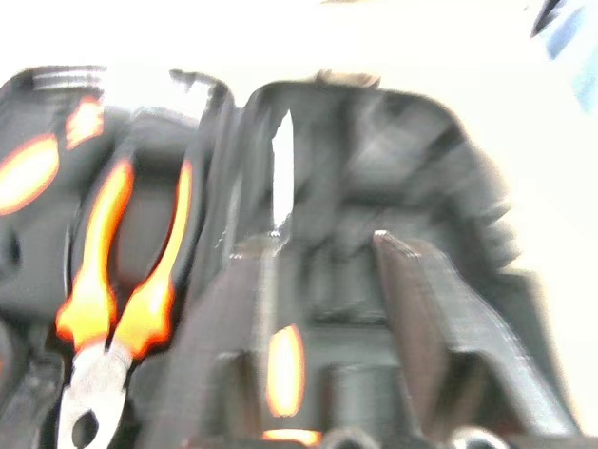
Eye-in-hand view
- What's the depth of the surface at (x=104, y=231) in this frame? Round it. Reply in plain English.
- Maybe 18 cm.
- How far from the camera would you say the surface at (x=322, y=153) is? Round it. Reply in plain English.
- 23 cm, roughly.
- Guess how far the surface at (x=215, y=332) is from the lens. Round it. Reply in plain English.
- About 6 cm.
